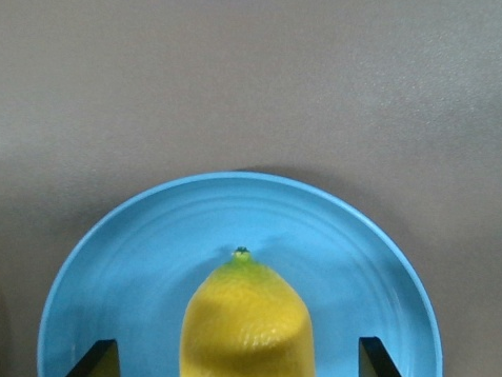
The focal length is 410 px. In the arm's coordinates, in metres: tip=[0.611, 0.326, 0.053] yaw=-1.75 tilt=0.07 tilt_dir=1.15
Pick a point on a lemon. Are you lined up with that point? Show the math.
Lemon: at (245, 355)
Where the gripper would land: (239, 343)
Error right in the image ≈ 0.003 m
Error up in the image ≈ 0.000 m
Image right, in the arm's axes = (cos(yaw), sin(yaw)) = (cos(-1.75), sin(-1.75)) = (-0.178, -0.984)
Image up, in the arm's axes = (-sin(yaw), cos(yaw)) = (0.984, -0.178)
Move = error right × image right + error up × image up = 0.003 × (-0.178, -0.984) + 0.000 × (0.984, -0.178) = (-0.001, -0.003) m
New position = tip + move = (0.611, 0.326) + (-0.001, -0.003) = (0.610, 0.323) m
Length of the move = √((-0.001)² + (-0.003)²) = 0.003 m
Lined up (within 0.02 m)? 0.003 < 0.02, so yes
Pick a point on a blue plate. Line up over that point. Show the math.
Blue plate: at (118, 269)
Where the gripper would land: (239, 343)
Error right in the image ≈ -0.067 m
Error up in the image ≈ 0.019 m
Image right, in the arm's axes = (cos(yaw), sin(yaw)) = (cos(-1.75), sin(-1.75)) = (-0.178, -0.984)
Image up, in the arm's axes = (-sin(yaw), cos(yaw)) = (0.984, -0.178)
Move = error right × image right + error up × image up = -0.067 × (-0.178, -0.984) + 0.019 × (0.984, -0.178) = (0.031, 0.063) m
New position = tip + move = (0.611, 0.326) + (0.031, 0.063) = (0.642, 0.389) m
Length of the move = √(0.031² + 0.063²) = 0.070 m
Lined up before the move (within 0.02 m)? 0.070 ≥ 0.02, so no
